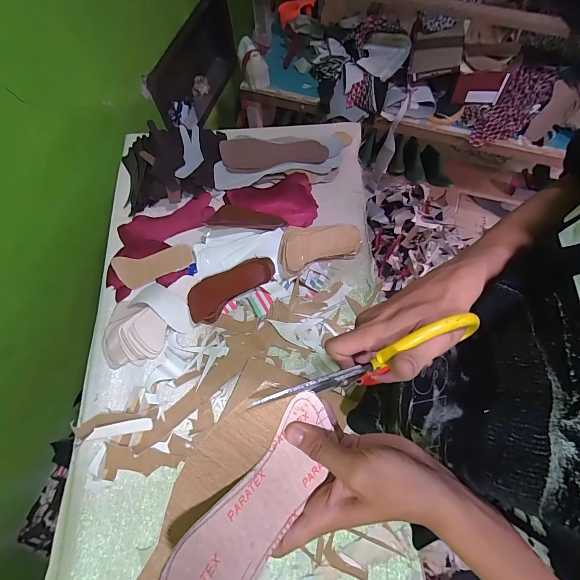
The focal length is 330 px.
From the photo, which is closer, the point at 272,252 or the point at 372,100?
the point at 272,252

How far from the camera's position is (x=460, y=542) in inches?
9.24

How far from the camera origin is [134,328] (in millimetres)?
660

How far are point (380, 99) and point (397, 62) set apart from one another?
13.4 cm

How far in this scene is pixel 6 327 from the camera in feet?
2.881

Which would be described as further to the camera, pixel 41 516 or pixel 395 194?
pixel 395 194

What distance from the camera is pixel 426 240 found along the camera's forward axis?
157.0 centimetres

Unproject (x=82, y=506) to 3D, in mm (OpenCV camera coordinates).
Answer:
(-368, 384, 576)

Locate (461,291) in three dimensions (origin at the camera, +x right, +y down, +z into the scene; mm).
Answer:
(154, 2, 291)

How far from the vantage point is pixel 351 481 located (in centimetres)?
22.9

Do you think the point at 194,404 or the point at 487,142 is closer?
the point at 194,404

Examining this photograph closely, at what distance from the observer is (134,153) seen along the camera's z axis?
78.0 cm

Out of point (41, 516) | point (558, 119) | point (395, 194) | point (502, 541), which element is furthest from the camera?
point (395, 194)

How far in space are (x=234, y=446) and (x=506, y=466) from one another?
0.644ft

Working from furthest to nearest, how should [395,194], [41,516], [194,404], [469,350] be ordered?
1. [395,194]
2. [41,516]
3. [194,404]
4. [469,350]

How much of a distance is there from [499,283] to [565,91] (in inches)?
42.45

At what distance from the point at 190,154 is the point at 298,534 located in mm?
752

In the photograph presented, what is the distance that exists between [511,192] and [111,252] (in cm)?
156.2

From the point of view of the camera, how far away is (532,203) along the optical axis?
1.127ft

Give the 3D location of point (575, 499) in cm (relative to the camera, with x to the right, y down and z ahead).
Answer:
(16.4, 12.1, 18.7)

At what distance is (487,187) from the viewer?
1391 millimetres

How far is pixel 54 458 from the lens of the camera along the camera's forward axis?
122.5 centimetres

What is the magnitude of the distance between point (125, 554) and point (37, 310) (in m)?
0.711
